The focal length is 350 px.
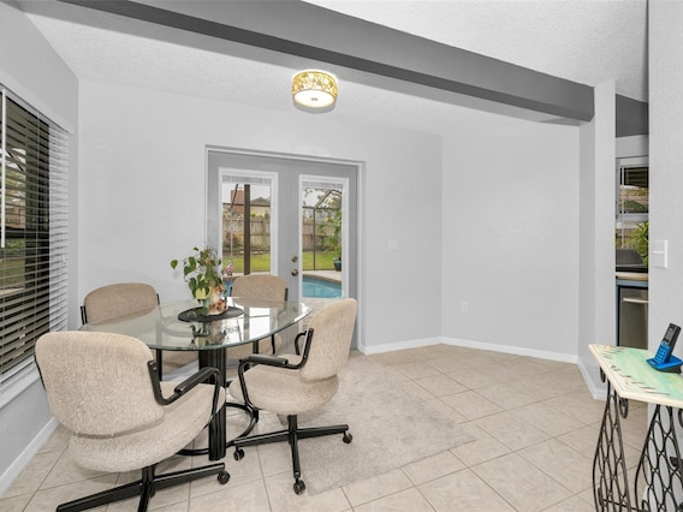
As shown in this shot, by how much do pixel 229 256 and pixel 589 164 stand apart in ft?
11.2

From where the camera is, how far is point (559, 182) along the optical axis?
362cm

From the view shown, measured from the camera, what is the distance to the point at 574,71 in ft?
8.54

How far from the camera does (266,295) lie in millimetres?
3024

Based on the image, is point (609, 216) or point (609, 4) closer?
point (609, 4)

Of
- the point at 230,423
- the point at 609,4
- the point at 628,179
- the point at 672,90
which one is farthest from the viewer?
the point at 628,179

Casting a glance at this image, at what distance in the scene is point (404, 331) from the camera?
13.5 ft

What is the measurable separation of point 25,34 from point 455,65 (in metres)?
2.55

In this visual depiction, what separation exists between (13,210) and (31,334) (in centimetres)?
76

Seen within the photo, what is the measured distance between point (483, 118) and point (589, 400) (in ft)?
9.04

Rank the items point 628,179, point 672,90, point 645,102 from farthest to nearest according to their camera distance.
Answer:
point 628,179
point 645,102
point 672,90

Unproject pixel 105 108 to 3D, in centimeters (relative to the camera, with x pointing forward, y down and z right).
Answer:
(287, -120, -193)

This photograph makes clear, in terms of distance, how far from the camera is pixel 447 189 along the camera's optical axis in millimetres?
4281

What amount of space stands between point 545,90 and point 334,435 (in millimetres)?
2917

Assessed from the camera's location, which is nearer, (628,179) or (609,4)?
(609,4)

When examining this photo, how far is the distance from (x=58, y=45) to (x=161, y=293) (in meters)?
1.90

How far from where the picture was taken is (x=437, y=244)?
4.30m

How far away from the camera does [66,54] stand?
2.43 m

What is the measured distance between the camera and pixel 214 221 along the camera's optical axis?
3451 millimetres

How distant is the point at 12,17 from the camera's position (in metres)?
1.87

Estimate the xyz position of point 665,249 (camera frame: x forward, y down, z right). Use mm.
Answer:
(1529, -29, 1413)

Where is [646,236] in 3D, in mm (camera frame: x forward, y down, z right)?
(3590, -203, 3120)

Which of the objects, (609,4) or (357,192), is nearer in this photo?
(609,4)
